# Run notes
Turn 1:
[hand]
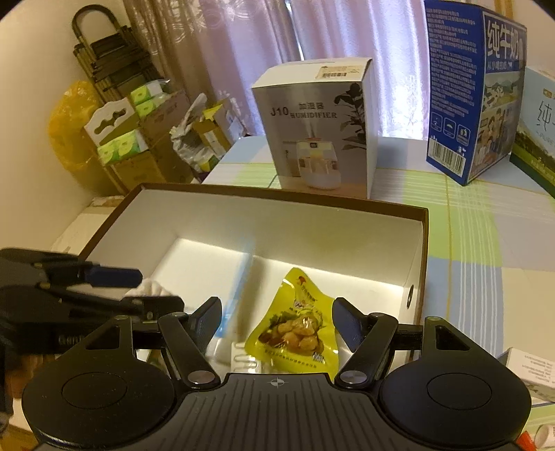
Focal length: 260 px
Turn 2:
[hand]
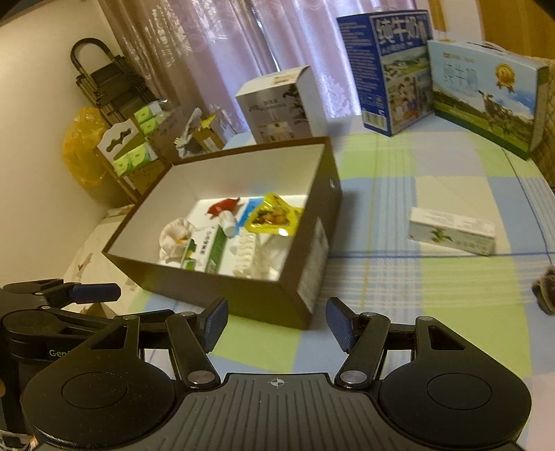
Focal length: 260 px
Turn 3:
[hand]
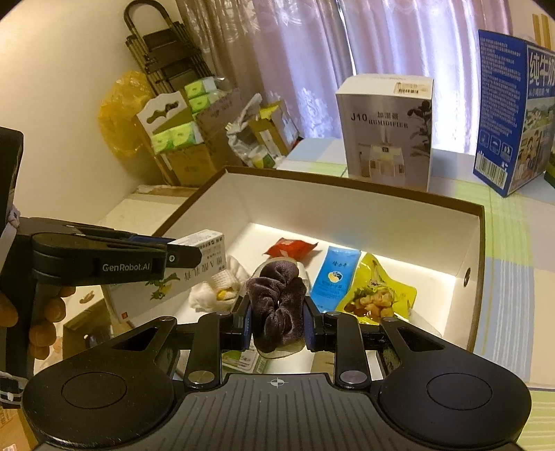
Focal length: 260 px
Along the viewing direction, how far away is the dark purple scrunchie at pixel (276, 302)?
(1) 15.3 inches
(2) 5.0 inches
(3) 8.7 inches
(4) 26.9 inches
(2) 5.0 inches
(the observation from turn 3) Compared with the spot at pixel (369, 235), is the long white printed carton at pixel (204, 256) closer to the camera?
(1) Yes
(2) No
(1) Yes
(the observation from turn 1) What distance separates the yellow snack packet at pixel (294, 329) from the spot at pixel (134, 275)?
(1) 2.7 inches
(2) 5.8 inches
(2) 5.8 inches
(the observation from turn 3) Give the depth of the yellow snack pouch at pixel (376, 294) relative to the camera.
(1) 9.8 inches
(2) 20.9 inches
(1) 9.8 inches
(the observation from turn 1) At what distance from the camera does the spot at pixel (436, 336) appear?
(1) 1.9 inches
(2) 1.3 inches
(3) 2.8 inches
(3) 2.8 inches
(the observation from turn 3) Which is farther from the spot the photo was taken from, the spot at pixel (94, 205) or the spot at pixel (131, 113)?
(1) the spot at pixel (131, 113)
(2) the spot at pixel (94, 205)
(2) the spot at pixel (94, 205)
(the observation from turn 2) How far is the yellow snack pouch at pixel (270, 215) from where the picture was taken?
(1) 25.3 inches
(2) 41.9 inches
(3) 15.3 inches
(3) 15.3 inches
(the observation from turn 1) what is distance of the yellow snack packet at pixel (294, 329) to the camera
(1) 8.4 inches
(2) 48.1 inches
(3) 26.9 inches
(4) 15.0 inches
(1) 8.4 inches
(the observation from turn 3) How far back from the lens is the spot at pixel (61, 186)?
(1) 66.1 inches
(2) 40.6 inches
(2) 40.6 inches
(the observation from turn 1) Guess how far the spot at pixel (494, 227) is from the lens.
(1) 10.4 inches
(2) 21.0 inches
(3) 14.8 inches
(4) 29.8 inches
(1) 10.4 inches
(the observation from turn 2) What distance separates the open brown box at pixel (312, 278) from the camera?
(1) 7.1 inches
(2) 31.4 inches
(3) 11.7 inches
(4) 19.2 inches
(3) 11.7 inches
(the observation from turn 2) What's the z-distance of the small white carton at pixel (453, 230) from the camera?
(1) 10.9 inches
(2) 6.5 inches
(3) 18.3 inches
(1) 10.9 inches
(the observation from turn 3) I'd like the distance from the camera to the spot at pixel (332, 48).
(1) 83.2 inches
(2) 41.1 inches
(2) 41.1 inches
